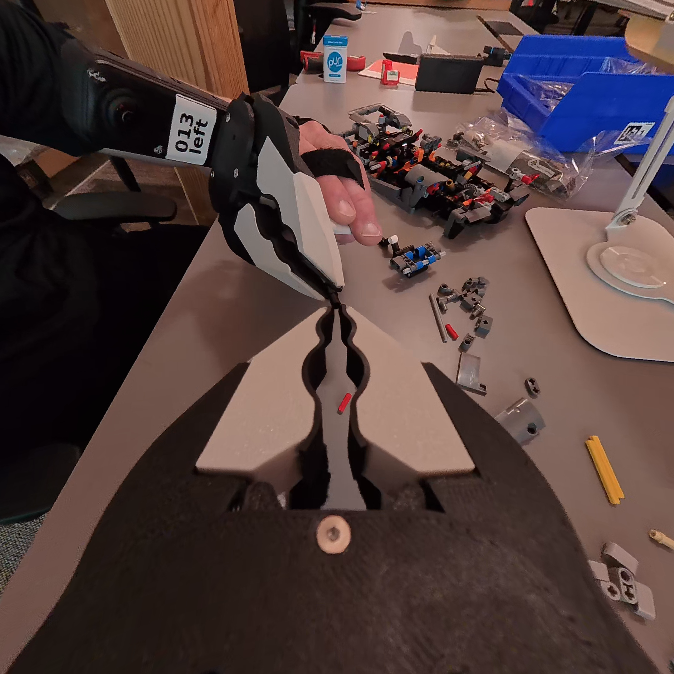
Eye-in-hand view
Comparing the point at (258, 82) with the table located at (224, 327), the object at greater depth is the point at (258, 82).
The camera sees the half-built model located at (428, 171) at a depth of 13.2 in.
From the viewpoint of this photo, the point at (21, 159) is 54.2 in away.
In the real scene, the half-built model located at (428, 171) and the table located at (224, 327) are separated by 11.3 in, point to point.
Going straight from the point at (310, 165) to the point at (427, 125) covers 19.2 in.
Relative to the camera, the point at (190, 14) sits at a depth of 19.6 in.
